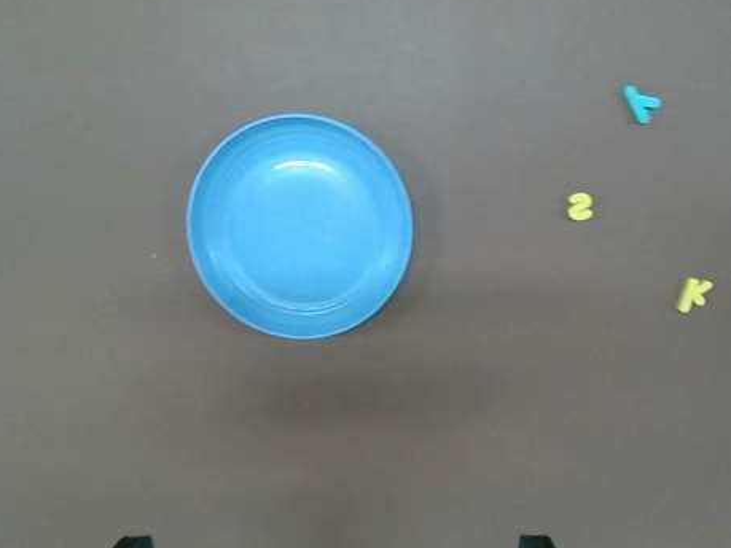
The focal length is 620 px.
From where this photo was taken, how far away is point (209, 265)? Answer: Roughly 0.562 m.
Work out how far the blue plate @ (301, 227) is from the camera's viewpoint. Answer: Roughly 0.564 m.
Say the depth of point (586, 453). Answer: Roughly 0.608 m.
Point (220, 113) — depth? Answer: Roughly 0.556 m.
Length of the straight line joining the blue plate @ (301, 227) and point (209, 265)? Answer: Roughly 0.090 m.
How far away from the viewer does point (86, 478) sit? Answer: Roughly 0.625 m.
